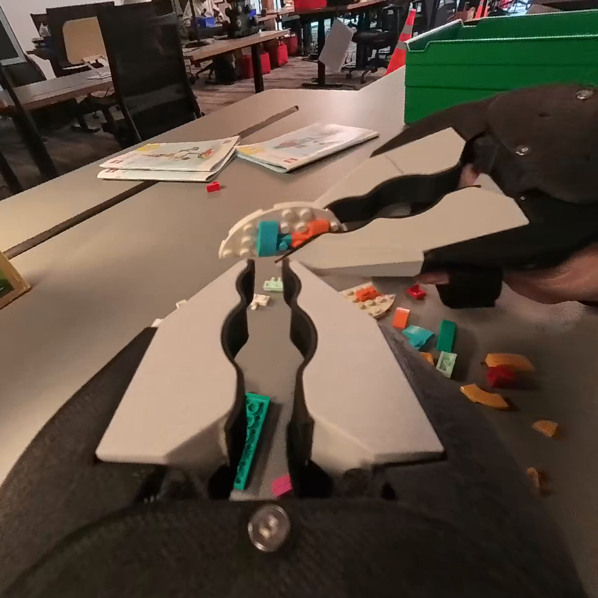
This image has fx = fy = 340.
Operator: So how far away from us is the point at [392, 355] in this picture (m)?
Robot: 0.088
Operator: So how far away from us is the point at [332, 26] in this picture (m)?
Robot: 3.786
Operator: So how far away from us is the point at [550, 492] in this picture (m)?
Robot: 0.154
Operator: So how far away from us is the point at [483, 280] in this picture (m)?
Robot: 0.153
Operator: So how far away from us is the point at [80, 44] in this picture (m)?
Robot: 1.983
Operator: So how far away from us is the point at [314, 542] in this picture (m)?
Robot: 0.049
Operator: How far is the point at [262, 271] from me, looking through this camera (m)?
Robot: 0.281
